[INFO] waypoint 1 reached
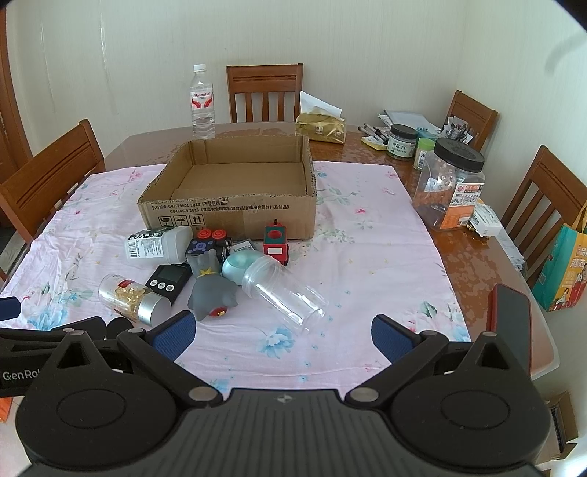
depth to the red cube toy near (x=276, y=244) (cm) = 32.5
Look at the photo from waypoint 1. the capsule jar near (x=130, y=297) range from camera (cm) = 27.1
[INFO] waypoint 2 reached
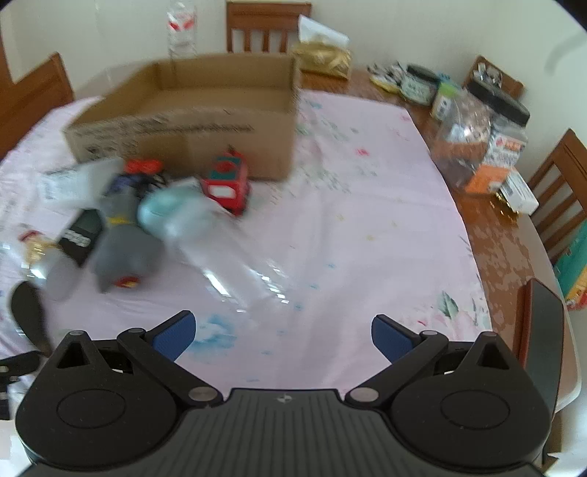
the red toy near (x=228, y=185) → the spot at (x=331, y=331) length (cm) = 13.2
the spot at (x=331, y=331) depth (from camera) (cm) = 18.5
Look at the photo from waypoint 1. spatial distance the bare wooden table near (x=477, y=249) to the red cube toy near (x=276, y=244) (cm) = 35.0
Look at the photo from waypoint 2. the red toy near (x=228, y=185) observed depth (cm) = 20.1
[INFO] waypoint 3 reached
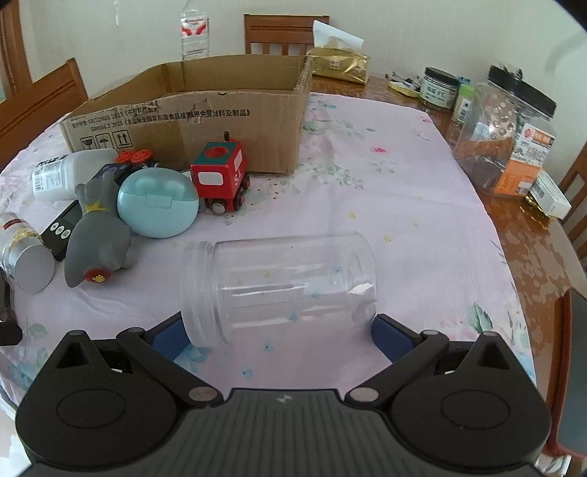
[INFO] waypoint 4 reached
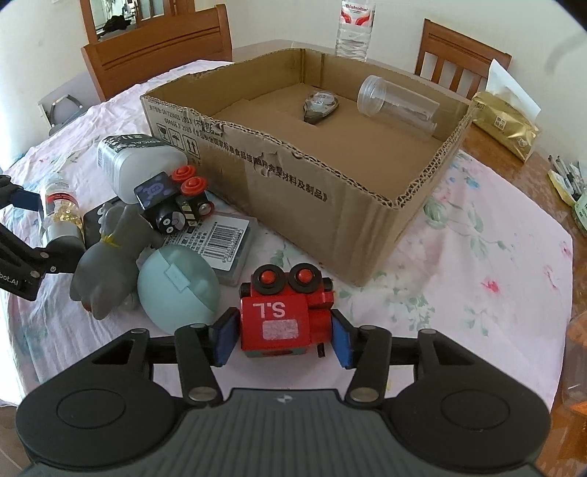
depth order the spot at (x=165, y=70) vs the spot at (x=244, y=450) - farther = spot at (x=165, y=70)
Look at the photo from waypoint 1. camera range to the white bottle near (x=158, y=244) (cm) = 31.5
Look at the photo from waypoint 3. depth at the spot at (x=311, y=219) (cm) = 20.3
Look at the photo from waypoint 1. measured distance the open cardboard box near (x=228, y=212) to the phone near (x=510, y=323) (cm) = 42.2
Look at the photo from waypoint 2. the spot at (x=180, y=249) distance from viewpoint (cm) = 18.3
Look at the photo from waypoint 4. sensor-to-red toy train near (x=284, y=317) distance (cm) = 12.3
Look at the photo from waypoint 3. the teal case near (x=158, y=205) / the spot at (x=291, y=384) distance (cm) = 13.7
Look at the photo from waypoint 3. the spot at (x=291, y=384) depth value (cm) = 12.8
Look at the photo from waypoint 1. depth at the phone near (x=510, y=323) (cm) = 26.9
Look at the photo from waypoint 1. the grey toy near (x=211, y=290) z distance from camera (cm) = 28.6
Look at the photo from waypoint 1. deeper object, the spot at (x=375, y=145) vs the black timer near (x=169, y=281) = spot at (x=375, y=145)
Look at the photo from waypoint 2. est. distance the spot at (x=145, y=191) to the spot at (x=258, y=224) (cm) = 10.2
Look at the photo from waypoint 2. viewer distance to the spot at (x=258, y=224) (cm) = 23.7
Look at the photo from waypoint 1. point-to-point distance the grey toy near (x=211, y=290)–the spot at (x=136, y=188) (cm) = 36.8
